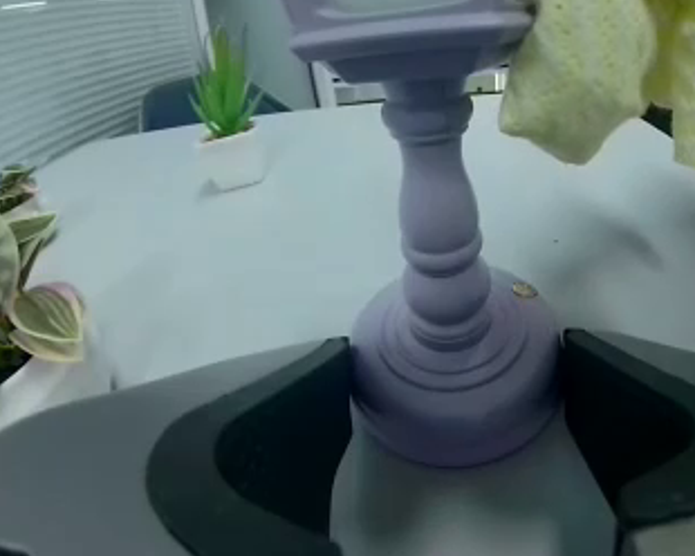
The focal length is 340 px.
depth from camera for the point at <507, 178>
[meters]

0.217 meters

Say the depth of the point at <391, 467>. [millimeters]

108 millimeters

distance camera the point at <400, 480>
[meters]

0.104 meters

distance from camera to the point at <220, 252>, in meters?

0.224 meters

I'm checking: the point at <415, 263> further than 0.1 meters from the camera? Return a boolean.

false

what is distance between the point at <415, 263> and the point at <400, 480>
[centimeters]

7.1 centimeters

